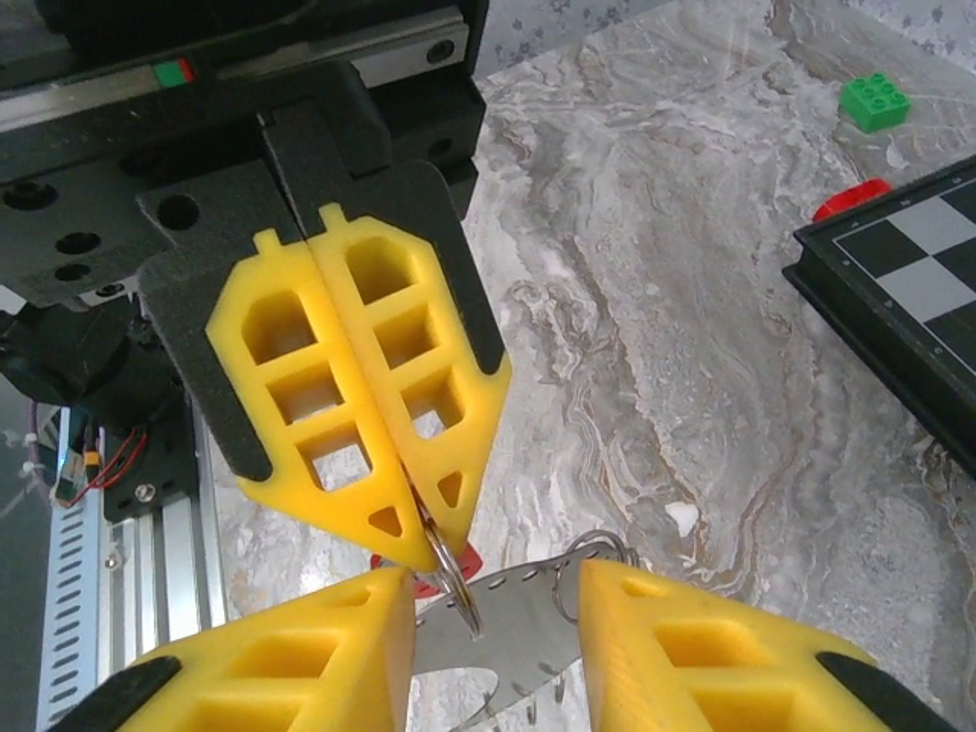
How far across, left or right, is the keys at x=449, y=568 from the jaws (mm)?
left by 8 mm
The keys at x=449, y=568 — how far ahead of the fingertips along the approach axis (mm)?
12 mm
